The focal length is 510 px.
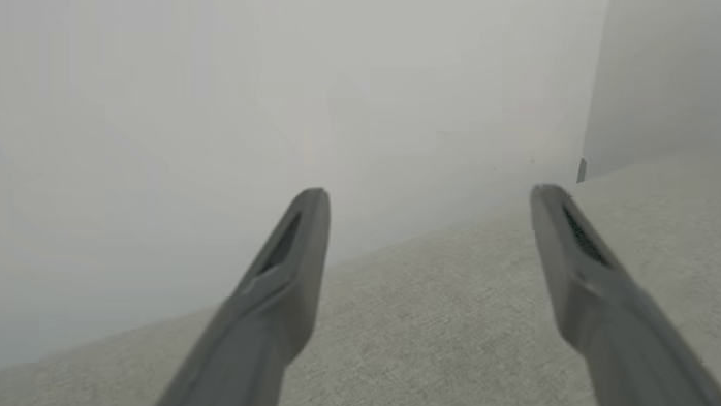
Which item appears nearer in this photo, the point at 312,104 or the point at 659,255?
the point at 659,255

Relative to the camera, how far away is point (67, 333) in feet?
1.396

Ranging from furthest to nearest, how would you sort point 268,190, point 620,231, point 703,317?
1. point 268,190
2. point 620,231
3. point 703,317

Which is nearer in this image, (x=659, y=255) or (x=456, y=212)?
(x=659, y=255)

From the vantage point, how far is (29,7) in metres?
0.326

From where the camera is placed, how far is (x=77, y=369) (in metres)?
0.291

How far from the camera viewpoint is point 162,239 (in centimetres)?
43.2

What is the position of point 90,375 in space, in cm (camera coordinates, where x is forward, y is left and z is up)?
(28.5, 13.2, -8.4)

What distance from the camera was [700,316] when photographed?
0.273m

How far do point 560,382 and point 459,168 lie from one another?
35.0 cm

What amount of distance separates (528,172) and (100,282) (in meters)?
0.469

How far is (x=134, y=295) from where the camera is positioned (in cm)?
44.0

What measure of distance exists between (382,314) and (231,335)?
0.231 metres

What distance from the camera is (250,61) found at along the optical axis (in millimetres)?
407

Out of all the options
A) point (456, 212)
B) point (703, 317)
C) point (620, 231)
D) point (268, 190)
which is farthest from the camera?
point (456, 212)

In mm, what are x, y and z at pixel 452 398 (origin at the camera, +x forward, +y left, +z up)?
(244, -43, -88)

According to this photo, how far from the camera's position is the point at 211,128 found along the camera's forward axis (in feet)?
1.363

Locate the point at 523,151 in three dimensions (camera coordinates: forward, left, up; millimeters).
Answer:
(617, -202, 63)

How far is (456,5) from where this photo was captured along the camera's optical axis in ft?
1.581

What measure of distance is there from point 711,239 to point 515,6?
310mm

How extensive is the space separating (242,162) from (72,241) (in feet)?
0.423

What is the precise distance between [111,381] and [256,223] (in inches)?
8.00

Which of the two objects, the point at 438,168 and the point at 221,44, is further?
the point at 438,168
